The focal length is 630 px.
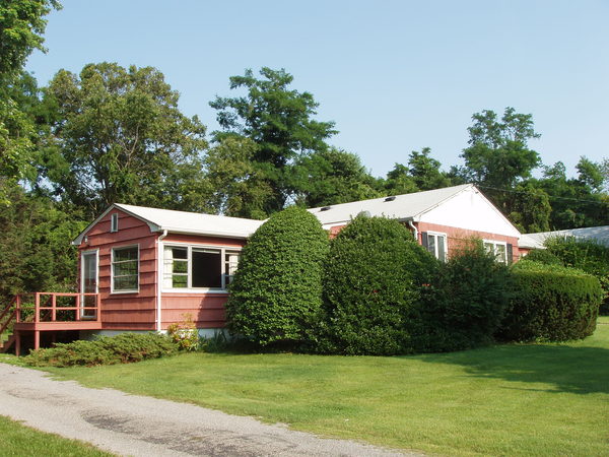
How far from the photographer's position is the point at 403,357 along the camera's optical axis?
14531mm

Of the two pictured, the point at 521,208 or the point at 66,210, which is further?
the point at 521,208

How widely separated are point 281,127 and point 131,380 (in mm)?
38432

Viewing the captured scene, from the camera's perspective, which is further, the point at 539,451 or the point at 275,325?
the point at 275,325

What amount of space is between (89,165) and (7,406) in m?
31.8

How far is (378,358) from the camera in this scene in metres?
14.4

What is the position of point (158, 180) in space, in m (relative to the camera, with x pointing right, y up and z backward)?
(-9.15, 3.03, -39.34)

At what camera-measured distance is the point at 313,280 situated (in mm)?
15844

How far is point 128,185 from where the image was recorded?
37312 millimetres

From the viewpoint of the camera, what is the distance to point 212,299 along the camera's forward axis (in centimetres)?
1858

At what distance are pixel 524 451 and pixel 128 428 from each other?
15.2 ft

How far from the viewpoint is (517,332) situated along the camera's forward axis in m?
17.3

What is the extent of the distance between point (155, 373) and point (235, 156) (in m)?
29.3

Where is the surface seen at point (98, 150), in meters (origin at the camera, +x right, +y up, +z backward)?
(-12.61, 4.76, -38.44)

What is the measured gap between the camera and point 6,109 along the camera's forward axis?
66.2 feet

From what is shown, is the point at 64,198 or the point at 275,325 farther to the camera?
the point at 64,198

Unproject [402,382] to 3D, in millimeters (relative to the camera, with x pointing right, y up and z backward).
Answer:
(1754, -2754, -11219)

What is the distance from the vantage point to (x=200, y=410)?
8875 mm

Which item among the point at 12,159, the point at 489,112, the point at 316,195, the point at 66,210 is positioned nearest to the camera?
the point at 12,159

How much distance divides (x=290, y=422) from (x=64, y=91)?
3861 centimetres

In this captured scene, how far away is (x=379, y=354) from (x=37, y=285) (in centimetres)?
1980

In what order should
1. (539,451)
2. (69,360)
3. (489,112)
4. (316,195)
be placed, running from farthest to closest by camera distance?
(489,112), (316,195), (69,360), (539,451)

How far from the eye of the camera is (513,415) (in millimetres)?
8164
